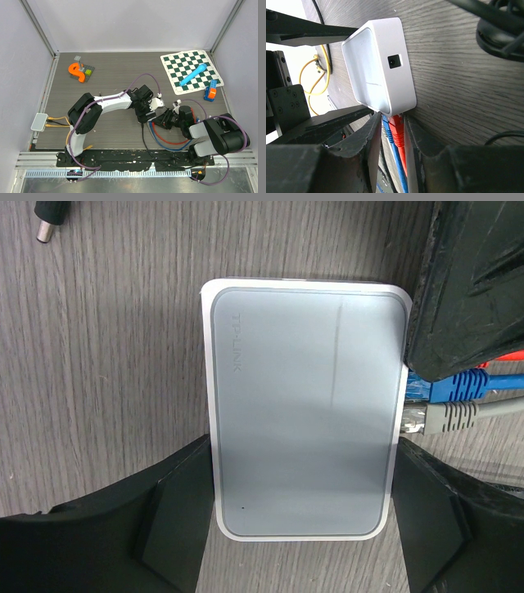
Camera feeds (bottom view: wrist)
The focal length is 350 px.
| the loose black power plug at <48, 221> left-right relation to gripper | left |
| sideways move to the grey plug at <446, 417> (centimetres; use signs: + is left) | -5.7 |
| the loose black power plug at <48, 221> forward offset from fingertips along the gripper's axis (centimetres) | 3.5 |
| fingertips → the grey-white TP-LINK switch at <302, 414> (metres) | 0.027 |
